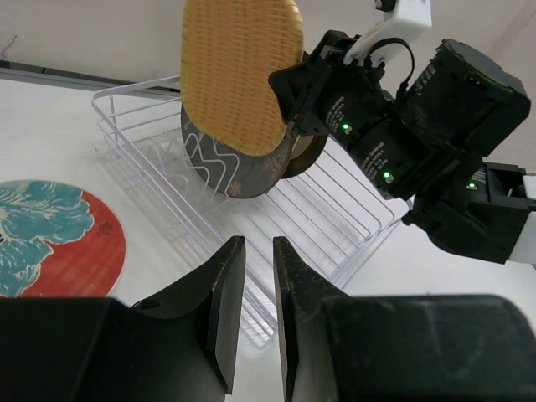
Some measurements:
If the red-teal plate at (50, 242) stays put, which way does the deer-pattern plate at (222, 167) go to reach it, right or left? -> left
If the red-teal plate at (50, 242) were slid to the deer-pattern plate at (222, 167), which way would it move in the image, down or up? -> up
